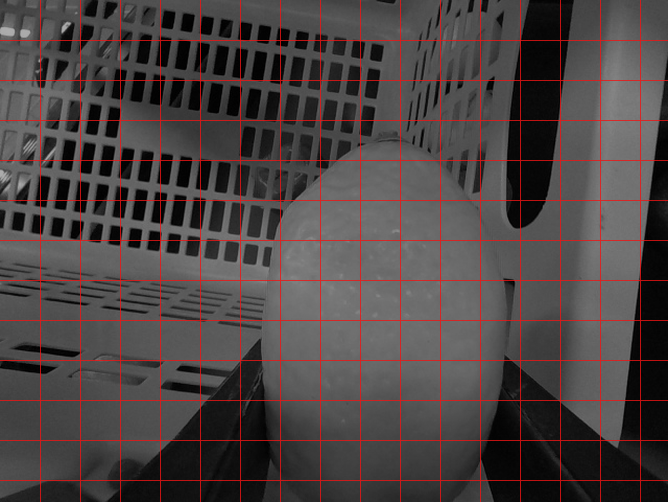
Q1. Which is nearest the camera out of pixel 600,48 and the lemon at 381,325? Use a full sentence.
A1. Between pixel 600,48 and the lemon at 381,325, the lens is nearest to the lemon at 381,325.

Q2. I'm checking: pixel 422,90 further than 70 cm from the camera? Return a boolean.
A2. false

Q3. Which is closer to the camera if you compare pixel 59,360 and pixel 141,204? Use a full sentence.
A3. In this photo, of pixel 59,360 and pixel 141,204, the one closer to the camera is pixel 59,360.

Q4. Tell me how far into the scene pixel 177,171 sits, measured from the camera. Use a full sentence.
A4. The camera sees pixel 177,171 at a depth of 30.1 cm.

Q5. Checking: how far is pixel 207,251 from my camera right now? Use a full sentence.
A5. Measured from the camera, pixel 207,251 is 30.8 cm away.

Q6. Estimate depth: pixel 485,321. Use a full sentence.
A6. The camera's distance to pixel 485,321 comes out to 6.9 cm.

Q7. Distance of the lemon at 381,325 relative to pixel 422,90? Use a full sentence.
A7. The straight-line distance between pixel 422,90 and the lemon at 381,325 is 24.0 cm.

